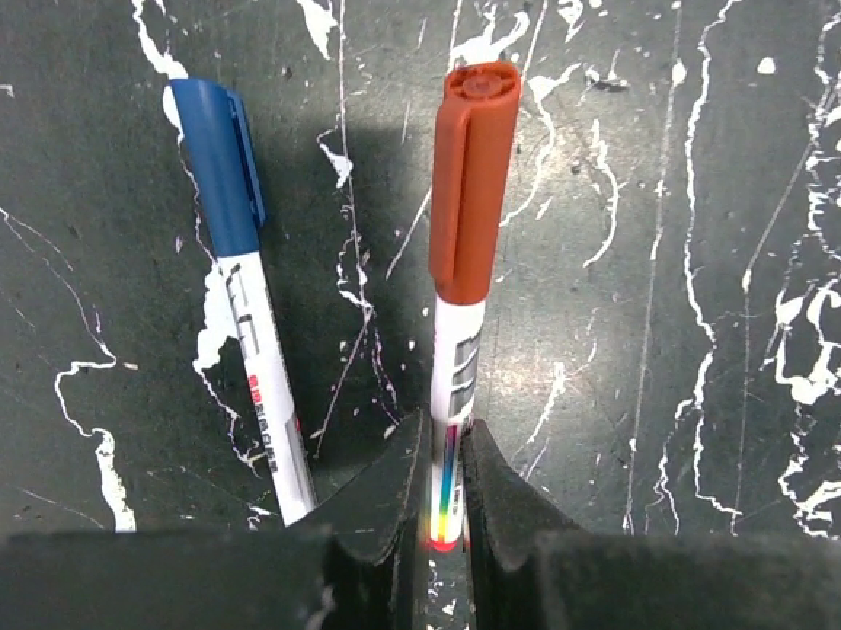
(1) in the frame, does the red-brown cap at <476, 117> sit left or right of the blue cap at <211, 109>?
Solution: right
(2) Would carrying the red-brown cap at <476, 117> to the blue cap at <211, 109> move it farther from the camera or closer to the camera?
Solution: farther
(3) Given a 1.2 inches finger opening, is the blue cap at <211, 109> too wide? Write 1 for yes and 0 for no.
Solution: 0
